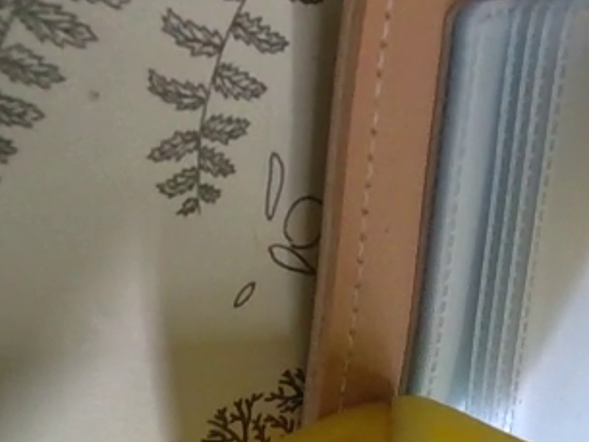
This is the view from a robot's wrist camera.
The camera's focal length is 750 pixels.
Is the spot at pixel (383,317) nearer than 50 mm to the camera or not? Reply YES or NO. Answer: NO
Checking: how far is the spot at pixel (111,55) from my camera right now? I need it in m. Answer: ~0.063 m
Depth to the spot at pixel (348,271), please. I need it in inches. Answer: ~3.2 in
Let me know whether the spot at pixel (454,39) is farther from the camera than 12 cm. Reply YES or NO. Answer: NO
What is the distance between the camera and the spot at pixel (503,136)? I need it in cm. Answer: ~8.4 cm
